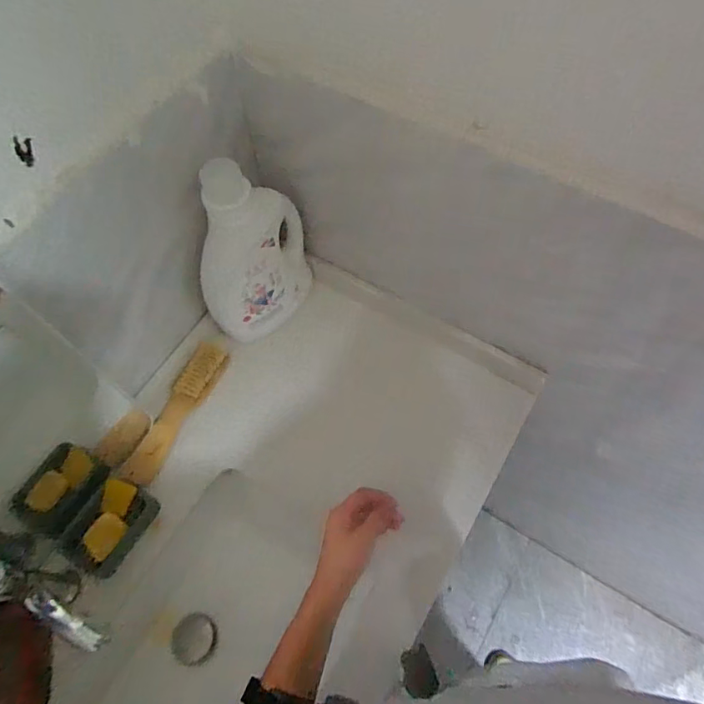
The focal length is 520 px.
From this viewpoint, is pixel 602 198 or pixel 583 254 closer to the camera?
pixel 602 198

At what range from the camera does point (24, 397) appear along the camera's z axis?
0.913 meters

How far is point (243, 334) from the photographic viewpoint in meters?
0.795

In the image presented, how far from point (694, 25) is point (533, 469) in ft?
3.822

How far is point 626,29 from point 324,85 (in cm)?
29.7

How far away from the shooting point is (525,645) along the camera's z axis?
1.273 m

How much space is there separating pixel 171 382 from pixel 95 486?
0.574ft

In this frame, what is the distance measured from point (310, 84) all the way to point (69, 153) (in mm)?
259

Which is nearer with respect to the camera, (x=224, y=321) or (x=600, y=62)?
(x=600, y=62)

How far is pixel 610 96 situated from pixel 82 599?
2.638 ft

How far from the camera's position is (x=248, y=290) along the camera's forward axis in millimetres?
731

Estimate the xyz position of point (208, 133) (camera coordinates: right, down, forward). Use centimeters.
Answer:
(-16.9, -25.9, 61.1)

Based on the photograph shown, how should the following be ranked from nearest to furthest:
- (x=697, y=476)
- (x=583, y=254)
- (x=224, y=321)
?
(x=583, y=254), (x=224, y=321), (x=697, y=476)

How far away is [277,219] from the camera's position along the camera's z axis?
673mm

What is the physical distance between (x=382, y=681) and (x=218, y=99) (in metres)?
0.712

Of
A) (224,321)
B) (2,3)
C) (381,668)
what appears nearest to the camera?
(2,3)

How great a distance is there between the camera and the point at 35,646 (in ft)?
2.089

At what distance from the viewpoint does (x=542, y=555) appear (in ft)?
4.443

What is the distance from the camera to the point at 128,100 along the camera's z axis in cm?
52.0

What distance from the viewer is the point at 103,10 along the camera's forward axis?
0.467 m

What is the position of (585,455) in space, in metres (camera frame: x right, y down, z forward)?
(0.589, 0.261, 1.301)

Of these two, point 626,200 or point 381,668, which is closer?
point 626,200

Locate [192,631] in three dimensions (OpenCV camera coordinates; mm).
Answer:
(-238, 417, 769)
